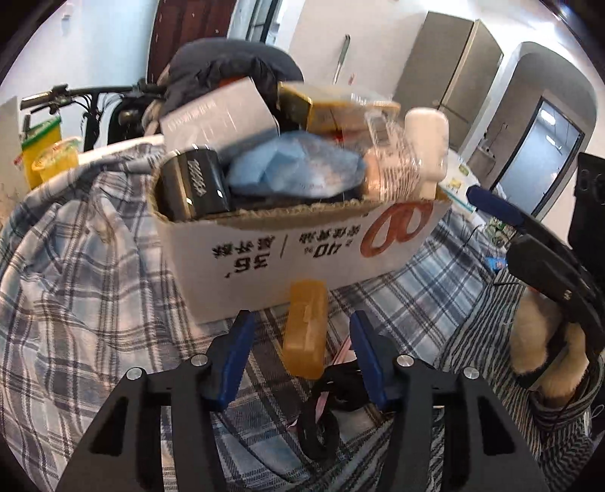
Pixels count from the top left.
farther one between the amber case located at 305,328 and the spot at 375,73:
the spot at 375,73
the spot at 152,110 depth value:
0.468 metres
3D distance between the spot at 228,202 and the spot at 142,236:
0.144 metres
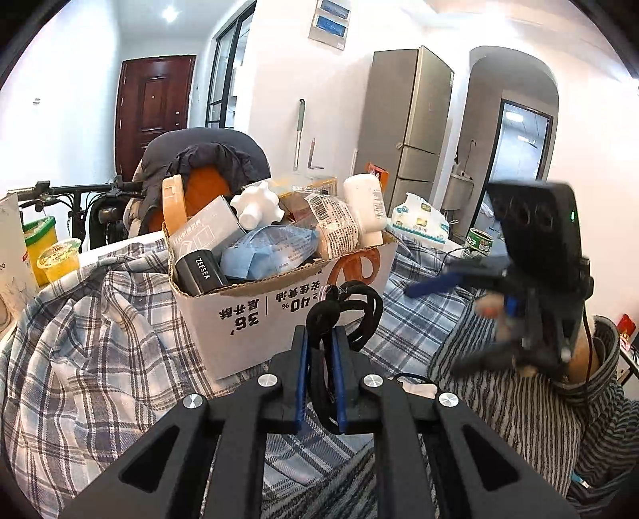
farther one between the blue packet located at 268,252 and the jacket located at 208,160:
the jacket
the black case located at 200,272 depth value:
0.149 metres
3D distance between the jacket located at 208,160 and the tissue pack located at 419,220:
0.585 metres
